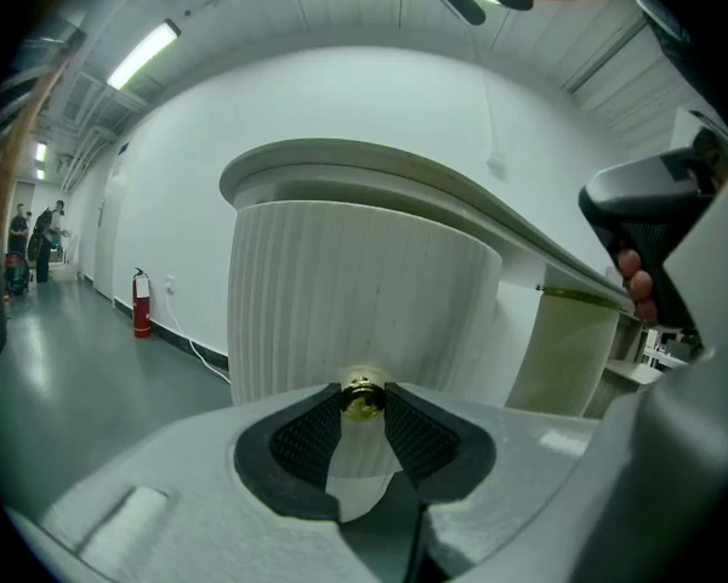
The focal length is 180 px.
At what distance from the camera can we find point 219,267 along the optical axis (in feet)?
2.711

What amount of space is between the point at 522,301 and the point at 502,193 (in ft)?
1.705

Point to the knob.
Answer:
(363, 397)

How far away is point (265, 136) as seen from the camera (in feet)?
2.460

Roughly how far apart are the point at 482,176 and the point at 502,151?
237 mm

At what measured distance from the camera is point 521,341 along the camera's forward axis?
69.2cm

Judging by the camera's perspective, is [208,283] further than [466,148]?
Yes

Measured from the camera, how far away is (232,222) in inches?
31.51

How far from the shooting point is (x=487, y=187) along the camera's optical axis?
0.684m

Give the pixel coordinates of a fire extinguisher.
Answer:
(141, 313)

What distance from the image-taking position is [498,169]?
670 millimetres

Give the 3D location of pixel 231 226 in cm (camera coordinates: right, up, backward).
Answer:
(-68.5, 33.7, -80.4)

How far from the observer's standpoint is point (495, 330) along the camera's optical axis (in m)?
0.700

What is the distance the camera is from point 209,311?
851mm

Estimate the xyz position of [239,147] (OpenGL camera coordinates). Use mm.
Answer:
(-702, 811, -764)

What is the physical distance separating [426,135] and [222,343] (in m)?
1.498

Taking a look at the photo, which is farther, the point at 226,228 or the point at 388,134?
the point at 226,228

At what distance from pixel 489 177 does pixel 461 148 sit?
0.192 meters
